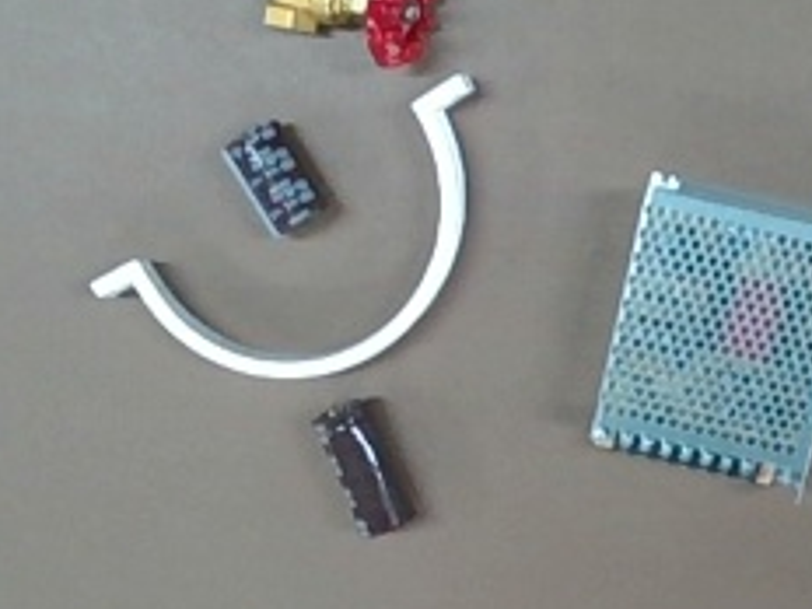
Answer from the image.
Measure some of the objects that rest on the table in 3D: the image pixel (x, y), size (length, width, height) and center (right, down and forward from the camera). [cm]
1. black capacitor: [355, 439]; [6.2, 2.9, 2.0]; [-1.7, 7.7, 65.1] cm

